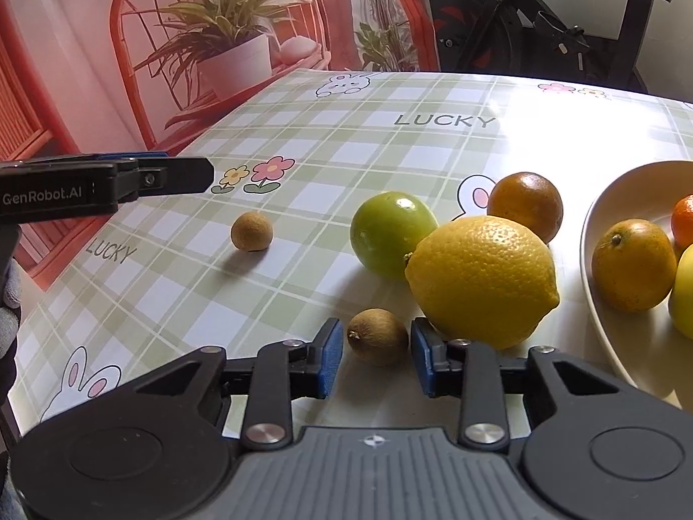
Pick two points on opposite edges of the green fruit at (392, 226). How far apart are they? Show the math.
Actual size ≈ 4.3 cm
Endpoints: (366, 268), (412, 195)
Size in the image = sqrt((412 - 366)^2 + (268 - 195)^2) = 86 px
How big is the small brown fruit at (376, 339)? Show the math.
Actual size ≈ 2.4 cm
Endpoints: (359, 357), (398, 318)
Size in the image = sqrt((398 - 359)^2 + (357 - 318)^2) = 55 px
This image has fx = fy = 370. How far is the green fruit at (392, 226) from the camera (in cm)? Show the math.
Distance = focal length * actual size / size in the image = 370 * 4.3 / 86 = 18.5 cm
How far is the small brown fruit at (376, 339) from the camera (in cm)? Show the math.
Distance = focal length * actual size / size in the image = 370 * 2.4 / 55 = 16.1 cm
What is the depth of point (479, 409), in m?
0.063
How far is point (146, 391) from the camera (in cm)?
6.3
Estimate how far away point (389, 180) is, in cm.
27.1
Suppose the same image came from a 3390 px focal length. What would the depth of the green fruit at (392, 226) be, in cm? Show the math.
Distance = focal length * actual size / size in the image = 3390 * 4.3 / 86 = 169.5 cm
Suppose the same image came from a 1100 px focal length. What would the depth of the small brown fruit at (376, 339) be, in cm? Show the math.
Distance = focal length * actual size / size in the image = 1100 * 2.4 / 55 = 48.0 cm
